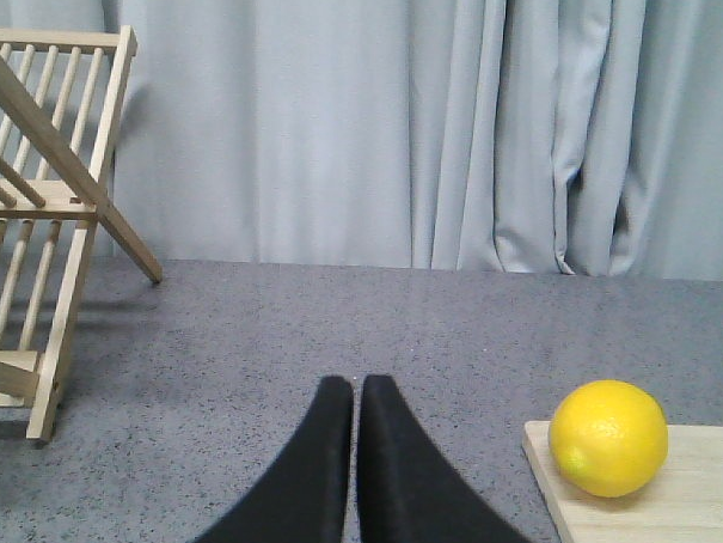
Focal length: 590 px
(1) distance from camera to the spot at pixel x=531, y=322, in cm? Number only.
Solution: 63
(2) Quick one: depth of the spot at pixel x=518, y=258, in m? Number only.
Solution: 0.76
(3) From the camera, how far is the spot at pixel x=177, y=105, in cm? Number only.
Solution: 66
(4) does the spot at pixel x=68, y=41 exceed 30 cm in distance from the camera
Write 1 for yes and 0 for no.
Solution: 1
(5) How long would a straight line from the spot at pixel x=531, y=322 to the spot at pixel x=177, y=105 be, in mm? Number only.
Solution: 456
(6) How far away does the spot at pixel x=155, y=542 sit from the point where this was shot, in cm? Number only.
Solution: 36
